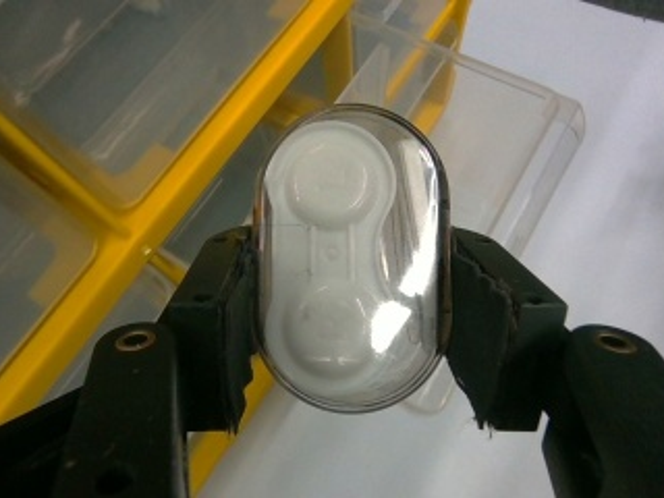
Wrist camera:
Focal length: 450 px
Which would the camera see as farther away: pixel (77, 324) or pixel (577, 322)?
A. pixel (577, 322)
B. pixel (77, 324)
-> A. pixel (577, 322)
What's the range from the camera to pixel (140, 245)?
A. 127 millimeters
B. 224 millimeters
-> A. 127 millimeters
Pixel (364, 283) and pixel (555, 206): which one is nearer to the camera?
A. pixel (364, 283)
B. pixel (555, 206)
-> A. pixel (364, 283)
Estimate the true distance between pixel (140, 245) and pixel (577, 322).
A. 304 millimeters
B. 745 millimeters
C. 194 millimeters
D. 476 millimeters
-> A. 304 millimeters
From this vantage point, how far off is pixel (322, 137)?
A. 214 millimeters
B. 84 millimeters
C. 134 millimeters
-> B. 84 millimeters
